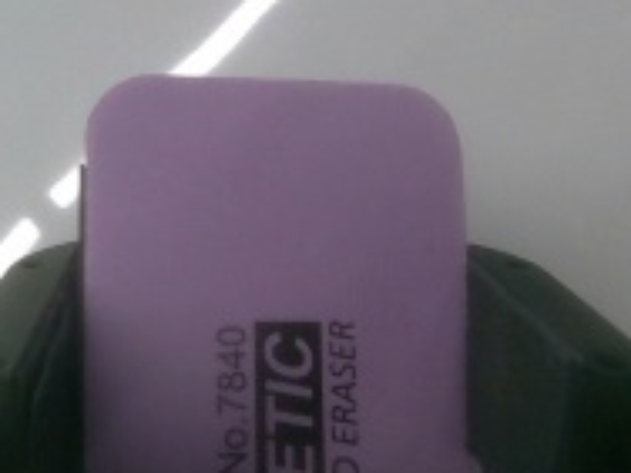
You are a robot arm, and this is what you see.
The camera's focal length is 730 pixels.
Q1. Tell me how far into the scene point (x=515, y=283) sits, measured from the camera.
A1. Around 8.7cm.

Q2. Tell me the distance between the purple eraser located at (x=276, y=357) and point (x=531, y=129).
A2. Just about 7.4cm.

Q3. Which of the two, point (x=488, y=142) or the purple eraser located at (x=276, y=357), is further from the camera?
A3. It would be point (x=488, y=142).

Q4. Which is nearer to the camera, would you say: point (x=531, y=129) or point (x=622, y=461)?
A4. Point (x=622, y=461) is in front.

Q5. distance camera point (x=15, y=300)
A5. It's 7.8cm away.

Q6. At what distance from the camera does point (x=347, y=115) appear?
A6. Close to 9.3cm.

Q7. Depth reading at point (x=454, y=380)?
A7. About 8.9cm from the camera.

